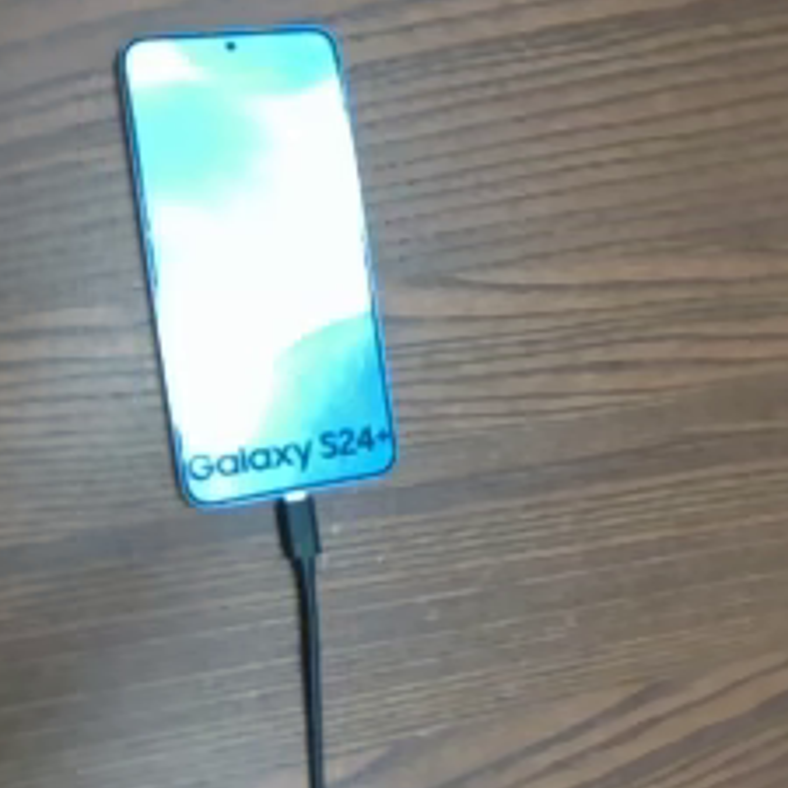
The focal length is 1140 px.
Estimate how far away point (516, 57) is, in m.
0.428
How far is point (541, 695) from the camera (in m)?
0.421
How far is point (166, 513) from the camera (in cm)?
38.0
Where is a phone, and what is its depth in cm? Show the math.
Pixel: (239, 103)
Endpoints: (225, 33), (292, 491)
Size in the image = √((292 − 225)² + (491 − 33)²) = 463 px
True size ≈ 15.6 cm
Distance = focal length × true size ÷ size in the image = 1140 × 15.6 ÷ 463 = 38.4 cm
